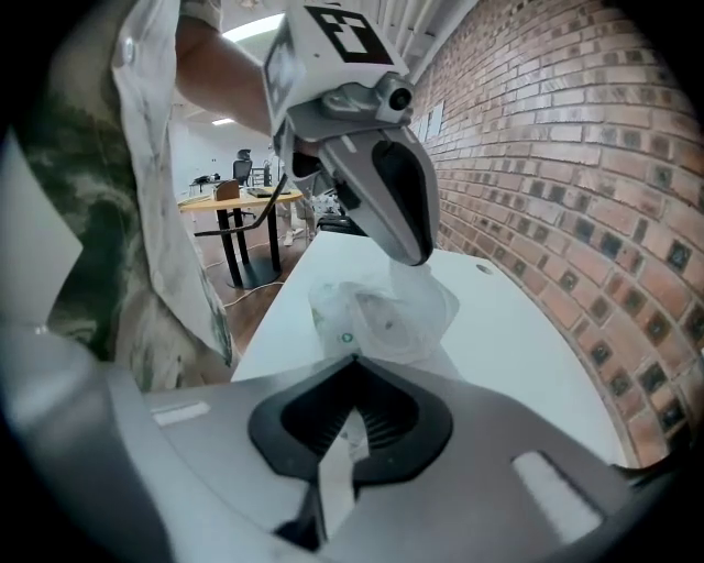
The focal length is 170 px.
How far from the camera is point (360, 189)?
0.089 m

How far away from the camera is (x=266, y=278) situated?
1413 mm

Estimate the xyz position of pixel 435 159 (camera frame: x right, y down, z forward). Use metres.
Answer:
(0.577, -0.823, 0.967)

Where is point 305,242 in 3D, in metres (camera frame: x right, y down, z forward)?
(-0.655, -0.455, 2.176)

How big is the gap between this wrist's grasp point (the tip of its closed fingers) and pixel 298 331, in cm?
10.5

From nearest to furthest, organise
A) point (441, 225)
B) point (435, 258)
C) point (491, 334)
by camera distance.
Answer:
point (491, 334) < point (435, 258) < point (441, 225)

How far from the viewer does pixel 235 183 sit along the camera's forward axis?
836 mm

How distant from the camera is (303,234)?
2.381 m

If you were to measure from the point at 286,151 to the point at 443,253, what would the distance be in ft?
1.627

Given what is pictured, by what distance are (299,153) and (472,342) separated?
0.981 feet

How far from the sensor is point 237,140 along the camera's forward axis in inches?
121.55

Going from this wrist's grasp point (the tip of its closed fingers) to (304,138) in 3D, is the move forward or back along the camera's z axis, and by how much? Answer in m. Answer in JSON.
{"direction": "back", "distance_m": 0.034}

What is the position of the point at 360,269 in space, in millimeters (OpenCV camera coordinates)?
(13, -12, 326)

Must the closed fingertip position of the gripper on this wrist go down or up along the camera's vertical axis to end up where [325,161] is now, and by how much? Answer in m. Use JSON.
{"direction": "up", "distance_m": 0.126}

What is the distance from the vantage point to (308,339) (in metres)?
0.183

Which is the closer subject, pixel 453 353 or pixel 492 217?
pixel 453 353

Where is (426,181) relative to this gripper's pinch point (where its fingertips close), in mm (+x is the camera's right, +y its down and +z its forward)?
(65, -128, 9)

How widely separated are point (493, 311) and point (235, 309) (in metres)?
1.437

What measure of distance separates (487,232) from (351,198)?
2.177ft

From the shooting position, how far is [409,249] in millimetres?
104

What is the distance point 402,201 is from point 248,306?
135.9 centimetres

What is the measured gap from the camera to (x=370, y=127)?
0.090 m

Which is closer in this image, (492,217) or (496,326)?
(496,326)

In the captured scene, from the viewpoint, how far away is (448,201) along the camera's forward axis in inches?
31.84

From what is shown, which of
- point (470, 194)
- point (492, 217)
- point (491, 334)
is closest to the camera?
point (491, 334)

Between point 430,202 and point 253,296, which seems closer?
point 430,202

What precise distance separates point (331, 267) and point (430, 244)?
231mm
